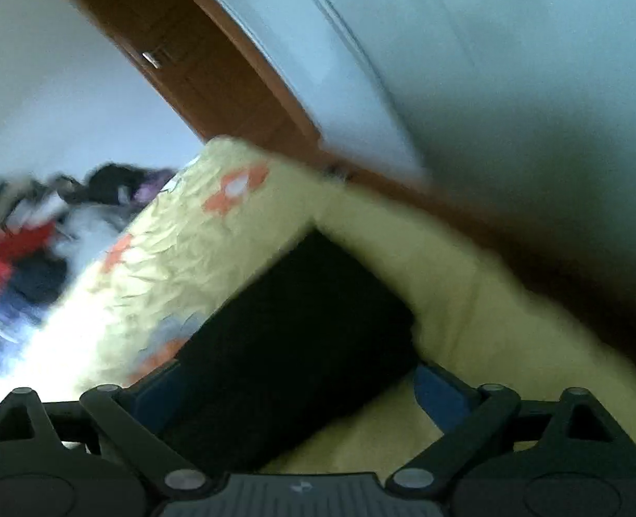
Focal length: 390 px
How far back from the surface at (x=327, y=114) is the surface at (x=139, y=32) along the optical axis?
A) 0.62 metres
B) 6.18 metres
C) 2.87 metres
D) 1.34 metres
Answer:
A)
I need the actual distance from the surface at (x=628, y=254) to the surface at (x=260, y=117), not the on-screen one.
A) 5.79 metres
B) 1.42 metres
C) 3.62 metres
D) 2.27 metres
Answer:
D)
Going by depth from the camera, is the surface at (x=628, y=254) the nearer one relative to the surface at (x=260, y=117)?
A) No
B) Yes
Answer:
B)
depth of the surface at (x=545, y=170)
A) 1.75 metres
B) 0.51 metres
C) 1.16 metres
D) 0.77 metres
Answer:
B)
